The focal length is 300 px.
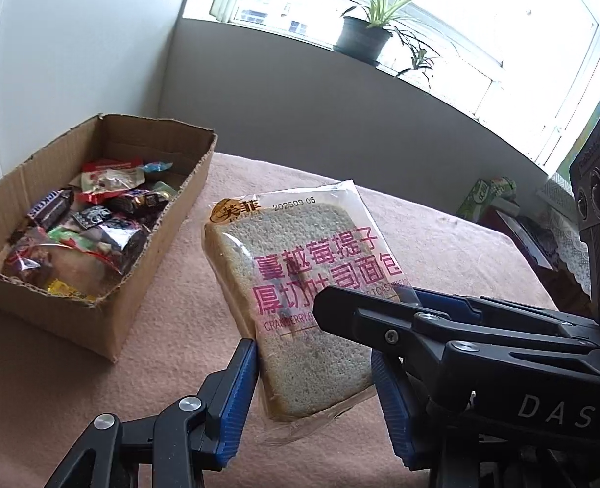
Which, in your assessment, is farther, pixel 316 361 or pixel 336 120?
pixel 336 120

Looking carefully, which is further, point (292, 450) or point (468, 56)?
point (468, 56)

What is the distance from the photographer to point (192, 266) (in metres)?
0.25

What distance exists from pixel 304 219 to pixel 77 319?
0.448 feet

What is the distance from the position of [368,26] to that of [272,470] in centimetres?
86.6

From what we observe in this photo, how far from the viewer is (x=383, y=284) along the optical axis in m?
0.13

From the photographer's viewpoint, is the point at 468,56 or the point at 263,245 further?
the point at 468,56

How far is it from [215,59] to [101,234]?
684 millimetres

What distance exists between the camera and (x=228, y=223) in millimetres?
140

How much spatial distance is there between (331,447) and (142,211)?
23.5cm

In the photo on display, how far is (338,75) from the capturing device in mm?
746

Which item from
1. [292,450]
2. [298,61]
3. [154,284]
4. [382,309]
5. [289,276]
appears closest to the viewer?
[382,309]

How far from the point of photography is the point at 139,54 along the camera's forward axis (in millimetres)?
466

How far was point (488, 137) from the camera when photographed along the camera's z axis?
892 mm

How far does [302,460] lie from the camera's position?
0.15 meters

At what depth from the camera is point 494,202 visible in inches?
36.85

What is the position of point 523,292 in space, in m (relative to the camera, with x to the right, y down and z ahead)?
(0.395, 0.078, 0.421)

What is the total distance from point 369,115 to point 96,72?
729mm

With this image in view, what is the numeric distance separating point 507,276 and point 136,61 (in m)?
0.82

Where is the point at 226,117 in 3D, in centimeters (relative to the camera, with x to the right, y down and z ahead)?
(-21.0, -35.9, 78.9)

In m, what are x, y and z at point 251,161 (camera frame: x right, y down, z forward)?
(-0.073, -0.123, 0.434)

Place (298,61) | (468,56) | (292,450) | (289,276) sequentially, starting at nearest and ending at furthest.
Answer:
1. (289,276)
2. (292,450)
3. (298,61)
4. (468,56)

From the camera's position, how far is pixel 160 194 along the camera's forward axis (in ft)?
0.80
